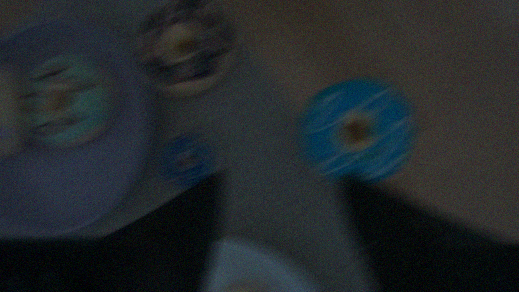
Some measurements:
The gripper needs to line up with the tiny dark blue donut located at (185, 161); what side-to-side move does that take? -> 7.6 cm left.
